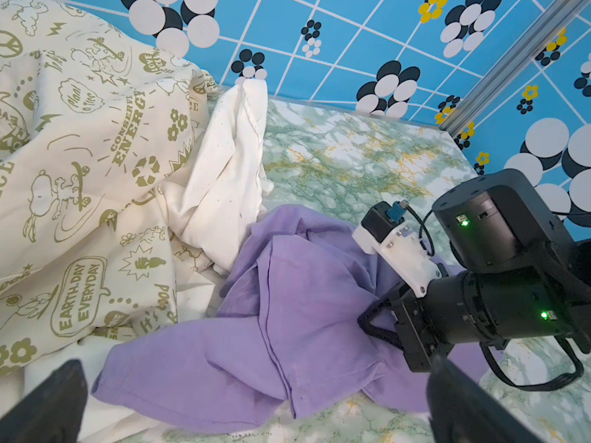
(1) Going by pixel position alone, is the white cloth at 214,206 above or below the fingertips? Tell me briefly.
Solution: In the frame, the white cloth at 214,206 is above the fingertips.
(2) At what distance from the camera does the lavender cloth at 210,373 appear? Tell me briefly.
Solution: Approximately 0.298 m.
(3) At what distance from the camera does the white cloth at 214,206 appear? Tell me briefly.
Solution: Approximately 0.398 m.
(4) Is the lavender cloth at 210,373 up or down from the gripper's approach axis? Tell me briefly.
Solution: Shift down.
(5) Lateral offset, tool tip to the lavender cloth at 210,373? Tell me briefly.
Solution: 0.034 m to the left, more or less.
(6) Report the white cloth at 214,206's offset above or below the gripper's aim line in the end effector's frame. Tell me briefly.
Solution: Shift 0.117 m down.
